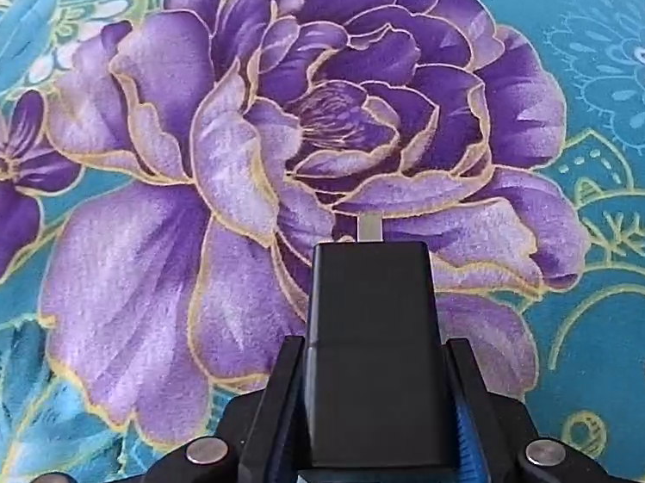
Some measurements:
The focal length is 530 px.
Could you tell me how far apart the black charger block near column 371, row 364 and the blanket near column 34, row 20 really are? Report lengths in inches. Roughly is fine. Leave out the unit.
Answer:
9
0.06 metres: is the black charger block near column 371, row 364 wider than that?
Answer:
No
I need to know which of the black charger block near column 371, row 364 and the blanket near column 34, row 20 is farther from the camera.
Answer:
blanket
